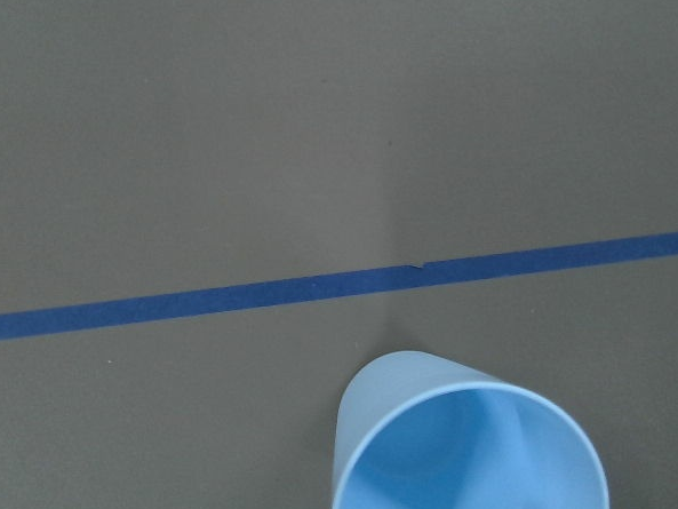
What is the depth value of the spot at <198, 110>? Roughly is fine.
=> about 21 cm
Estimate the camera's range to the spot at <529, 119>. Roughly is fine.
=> about 22 cm
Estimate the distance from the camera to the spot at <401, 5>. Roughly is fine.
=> about 22 cm
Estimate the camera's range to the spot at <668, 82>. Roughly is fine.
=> about 23 cm
